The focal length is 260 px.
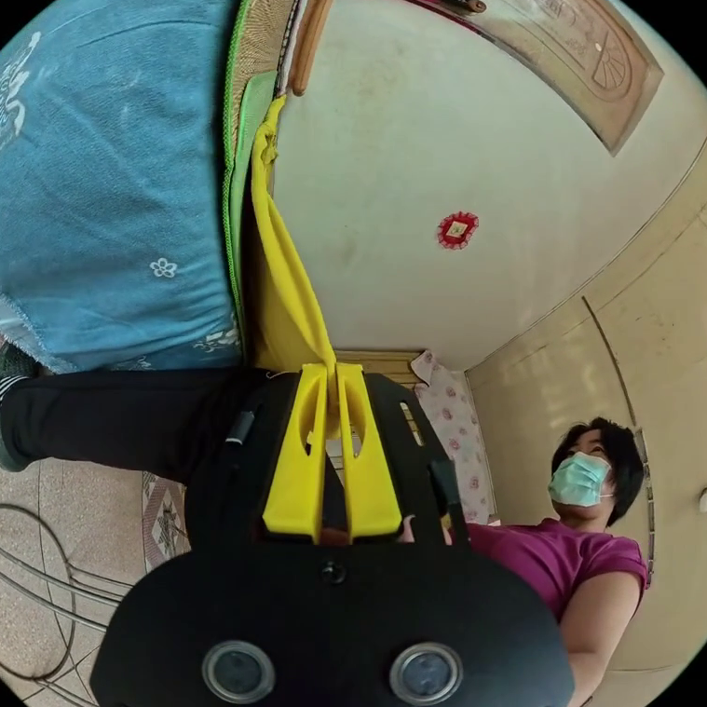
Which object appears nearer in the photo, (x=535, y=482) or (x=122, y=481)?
(x=122, y=481)

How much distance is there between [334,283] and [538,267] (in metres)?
1.825

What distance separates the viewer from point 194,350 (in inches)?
14.39

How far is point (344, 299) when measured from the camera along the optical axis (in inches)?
84.14

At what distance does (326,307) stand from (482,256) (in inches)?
52.41

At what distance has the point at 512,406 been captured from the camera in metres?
3.011

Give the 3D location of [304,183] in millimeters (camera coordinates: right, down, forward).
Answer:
(-250, -917, 1236)

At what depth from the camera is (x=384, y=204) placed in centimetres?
142.0

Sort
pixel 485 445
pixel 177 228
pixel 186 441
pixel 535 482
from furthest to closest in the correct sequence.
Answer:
pixel 485 445 → pixel 535 482 → pixel 186 441 → pixel 177 228

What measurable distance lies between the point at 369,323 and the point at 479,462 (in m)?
1.867

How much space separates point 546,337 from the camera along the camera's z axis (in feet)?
8.749

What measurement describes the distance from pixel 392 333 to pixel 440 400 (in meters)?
0.897

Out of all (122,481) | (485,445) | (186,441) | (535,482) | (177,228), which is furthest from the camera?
(485,445)

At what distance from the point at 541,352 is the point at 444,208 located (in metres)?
2.278

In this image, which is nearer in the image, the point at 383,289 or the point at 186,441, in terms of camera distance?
the point at 186,441

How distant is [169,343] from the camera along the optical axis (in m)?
0.321

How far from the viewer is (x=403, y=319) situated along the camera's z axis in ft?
8.185

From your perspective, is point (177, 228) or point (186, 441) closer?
point (177, 228)

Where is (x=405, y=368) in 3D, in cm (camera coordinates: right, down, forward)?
(57.9, 16.0, 287.2)

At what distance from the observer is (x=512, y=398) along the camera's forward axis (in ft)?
9.917

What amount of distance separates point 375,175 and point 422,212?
399 millimetres

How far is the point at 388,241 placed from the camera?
1674mm

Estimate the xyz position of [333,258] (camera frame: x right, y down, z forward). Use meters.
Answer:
(-0.135, -0.656, 1.744)
